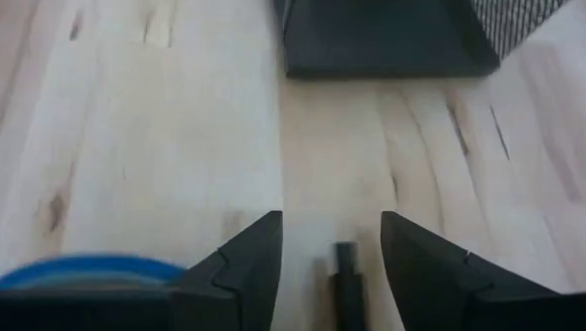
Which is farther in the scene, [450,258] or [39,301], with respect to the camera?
[450,258]

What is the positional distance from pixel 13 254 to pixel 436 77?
0.570 feet

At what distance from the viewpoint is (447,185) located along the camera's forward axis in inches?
5.13

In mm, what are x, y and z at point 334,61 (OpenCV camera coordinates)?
(17, -43, 134)

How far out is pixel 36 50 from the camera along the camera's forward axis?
4.97 inches

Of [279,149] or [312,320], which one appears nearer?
[312,320]

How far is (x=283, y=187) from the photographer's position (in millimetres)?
119

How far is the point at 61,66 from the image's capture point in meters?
0.125

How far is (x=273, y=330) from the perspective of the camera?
100mm

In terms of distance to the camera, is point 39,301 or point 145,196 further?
point 145,196

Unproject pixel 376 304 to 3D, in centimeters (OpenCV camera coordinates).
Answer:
(2.8, 4.6, 10.8)

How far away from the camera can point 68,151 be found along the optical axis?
113 mm

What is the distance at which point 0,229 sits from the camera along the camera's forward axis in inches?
3.93

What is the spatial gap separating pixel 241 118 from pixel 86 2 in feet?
0.278

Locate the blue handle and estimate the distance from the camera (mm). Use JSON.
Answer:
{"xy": [79, 270], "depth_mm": 95}

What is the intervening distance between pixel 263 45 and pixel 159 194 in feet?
0.254

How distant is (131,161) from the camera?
0.115 m

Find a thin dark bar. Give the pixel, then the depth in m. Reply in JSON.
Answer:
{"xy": [345, 280], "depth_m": 0.108}

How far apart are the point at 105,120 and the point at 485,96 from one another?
0.541 feet
